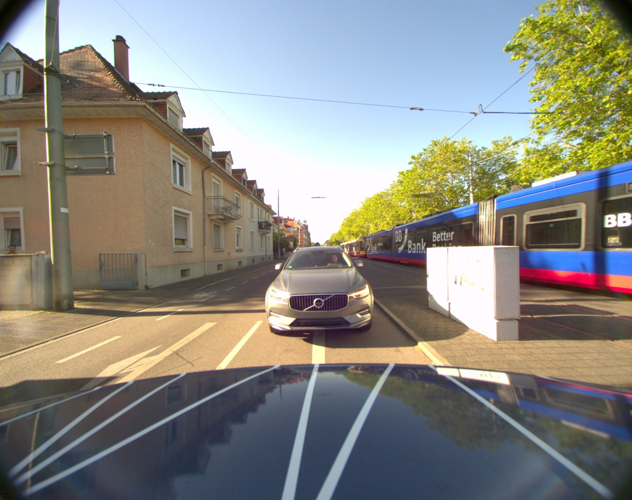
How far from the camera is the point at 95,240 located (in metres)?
9.19

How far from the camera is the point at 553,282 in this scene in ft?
21.1

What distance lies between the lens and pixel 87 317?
5924 mm

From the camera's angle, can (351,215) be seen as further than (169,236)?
Yes

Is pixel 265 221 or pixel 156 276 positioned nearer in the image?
pixel 156 276

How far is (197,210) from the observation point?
1333 centimetres

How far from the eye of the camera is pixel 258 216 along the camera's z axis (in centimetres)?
2655

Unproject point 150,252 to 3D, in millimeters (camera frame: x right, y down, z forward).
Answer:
(-7208, 3, 9614)

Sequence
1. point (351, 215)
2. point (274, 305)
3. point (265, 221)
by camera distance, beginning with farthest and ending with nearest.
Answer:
point (351, 215), point (265, 221), point (274, 305)

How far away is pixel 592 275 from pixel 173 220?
51.2ft

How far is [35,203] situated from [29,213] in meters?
0.50

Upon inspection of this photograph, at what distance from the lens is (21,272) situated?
578 centimetres

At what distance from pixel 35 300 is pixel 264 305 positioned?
669 cm

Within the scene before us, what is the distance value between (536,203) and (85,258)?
16.7 meters

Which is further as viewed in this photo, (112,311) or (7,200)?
(7,200)

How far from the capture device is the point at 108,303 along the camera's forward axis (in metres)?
7.38

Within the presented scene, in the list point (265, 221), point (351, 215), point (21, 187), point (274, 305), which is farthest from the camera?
point (351, 215)

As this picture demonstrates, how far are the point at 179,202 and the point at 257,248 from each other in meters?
14.6

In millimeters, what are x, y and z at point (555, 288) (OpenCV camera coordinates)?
(6950, 1044, 6466)

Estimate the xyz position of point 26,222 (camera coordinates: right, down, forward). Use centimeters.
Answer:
(-1210, -126, 924)

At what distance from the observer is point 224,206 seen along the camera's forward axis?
1483 centimetres

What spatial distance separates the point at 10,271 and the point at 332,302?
8563 millimetres

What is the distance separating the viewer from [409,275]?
12.3m
